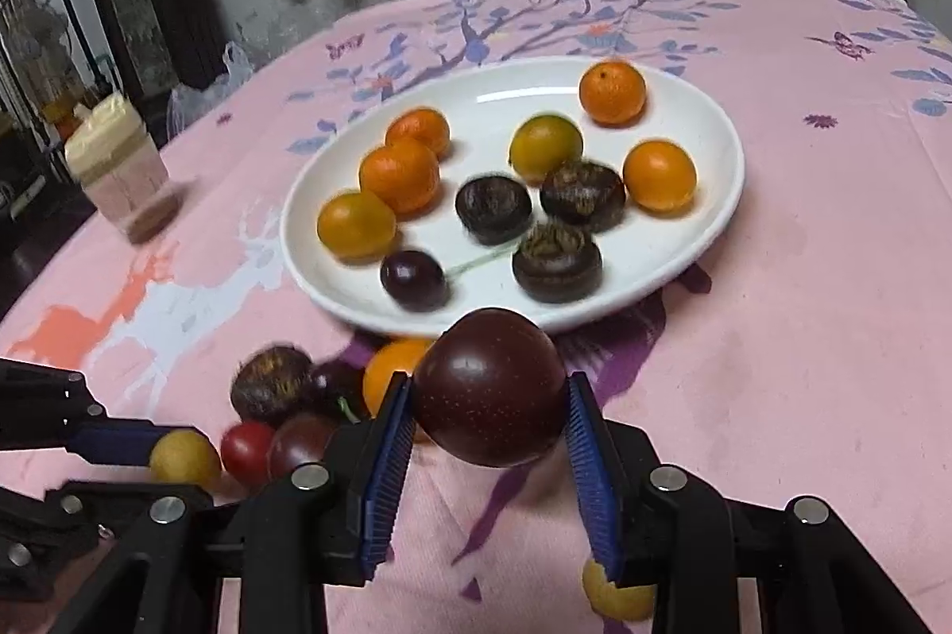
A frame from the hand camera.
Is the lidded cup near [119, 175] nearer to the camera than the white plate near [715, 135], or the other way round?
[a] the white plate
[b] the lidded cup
[a] the white plate
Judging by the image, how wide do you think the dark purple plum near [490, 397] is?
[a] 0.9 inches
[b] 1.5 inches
[b] 1.5 inches
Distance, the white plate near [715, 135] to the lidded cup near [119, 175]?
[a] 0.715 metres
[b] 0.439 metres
[b] 0.439 metres
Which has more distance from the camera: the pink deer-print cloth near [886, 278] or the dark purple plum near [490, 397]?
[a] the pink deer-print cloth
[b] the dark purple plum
[a] the pink deer-print cloth
